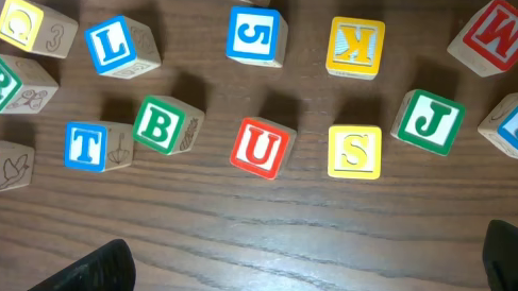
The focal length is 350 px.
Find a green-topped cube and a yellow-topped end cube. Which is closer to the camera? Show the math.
Green-topped cube: pixel (430, 117), depth ≈ 19.1 cm
Yellow-topped end cube: pixel (20, 19), depth ≈ 22.6 cm
Compare the depths: 19.1 < 22.6
Closer: green-topped cube
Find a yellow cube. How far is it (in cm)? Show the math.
Position in the image: (354, 157)
Edges: (354, 125), (354, 177)
Size in pixels = 177 − 125 = 52 px
Actual size ≈ 3.0 cm
Depth = focal length × actual size / size in pixels = 350 × 3.0 / 52 = 20.2 cm
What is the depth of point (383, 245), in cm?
22.9
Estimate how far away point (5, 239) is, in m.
0.273
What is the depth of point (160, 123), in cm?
21.5
